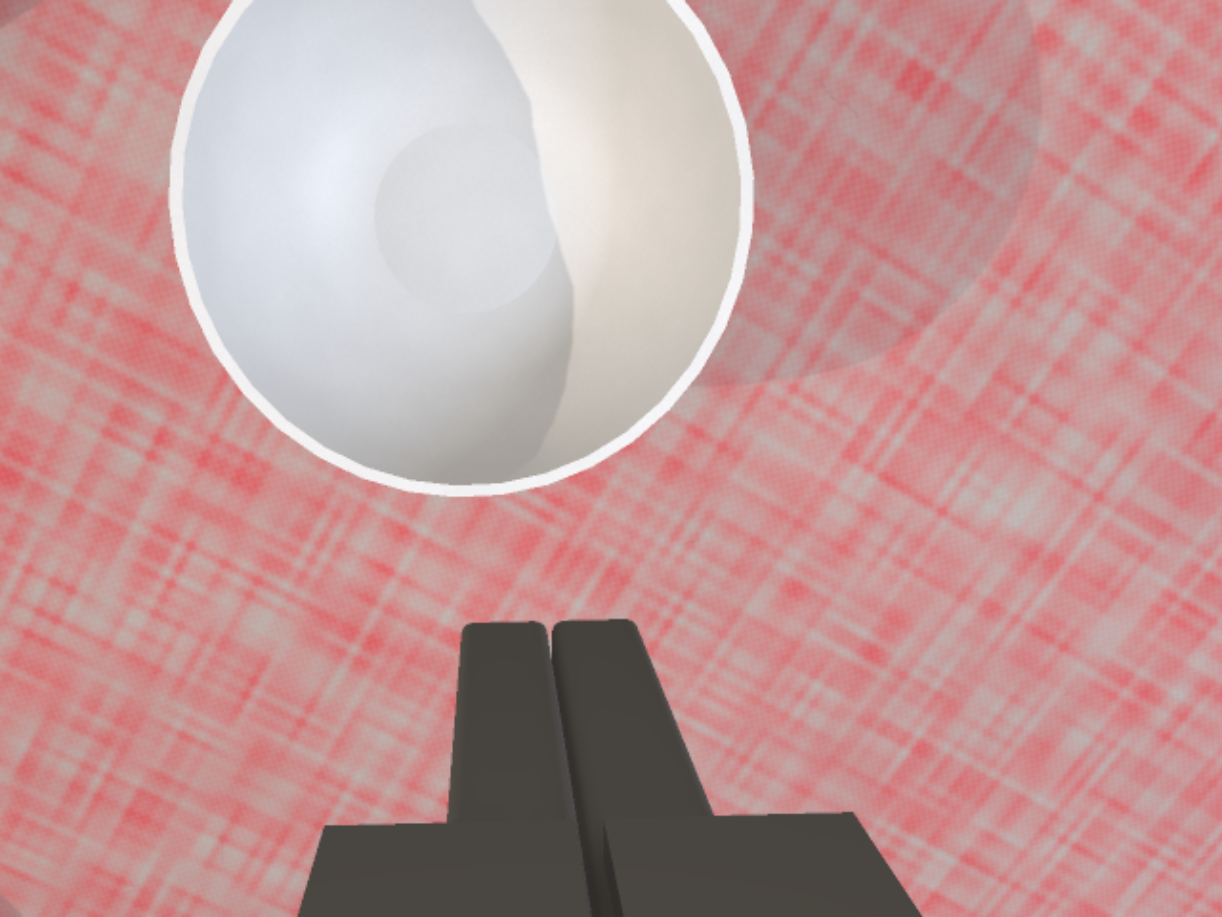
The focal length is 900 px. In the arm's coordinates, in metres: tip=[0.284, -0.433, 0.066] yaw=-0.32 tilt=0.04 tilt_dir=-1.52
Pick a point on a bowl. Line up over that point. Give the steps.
Bowl: at (461, 226)
Spot straight below the gripper: (515, 466)
Gap right in the picture: about -0.014 m
Gap up in the picture: about 0.073 m
Picture right, in the arm's axes = (cos(yaw), sin(yaw)) = (cos(-0.32), sin(-0.32)) = (0.949, -0.315)
Picture up, in the arm's axes = (-sin(yaw), cos(yaw)) = (0.315, 0.949)
Move = gap right * picture right + gap up * picture up = -0.014 * (0.949, -0.315) + 0.073 * (0.315, 0.949) = (0.010, 0.074) m
Target = tip + move = (0.284, -0.433) + (0.010, 0.074) = (0.294, -0.359) m
Distance to move = sqrt(0.010^2 + 0.074^2) = 0.075 m
Lined up before moving (within 0.02 m)? 0.075 >= 0.02, so no
